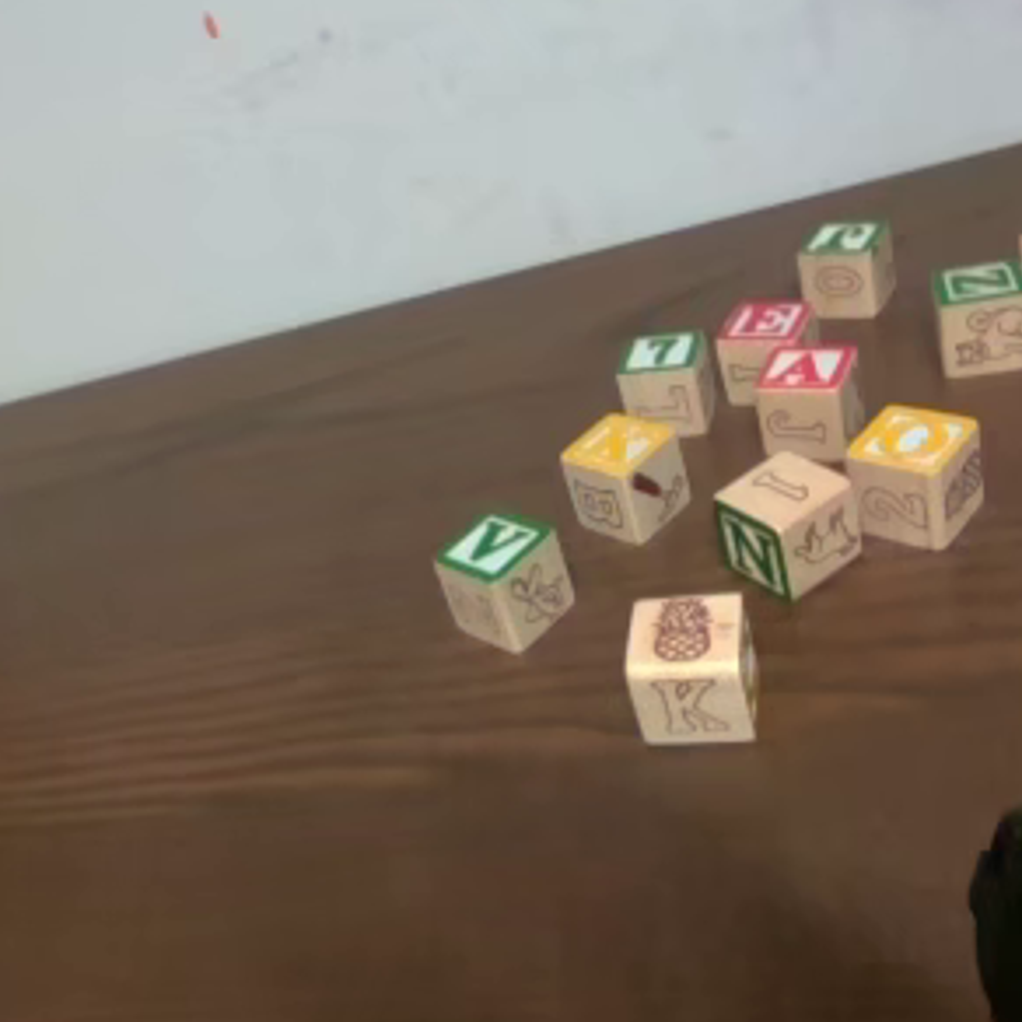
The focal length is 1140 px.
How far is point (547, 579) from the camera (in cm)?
36.3
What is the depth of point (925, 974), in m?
0.240
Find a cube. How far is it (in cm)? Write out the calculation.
Location: (918, 449)
Edge pixels: (915, 407), (915, 544)
Span in pixels = 544 − 407 = 137 px
Actual span ≈ 4.2 cm
Distance = focal length × actual span / span in pixels = 1140 × 4.2 / 137 = 34.9 cm
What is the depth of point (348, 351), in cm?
59.9
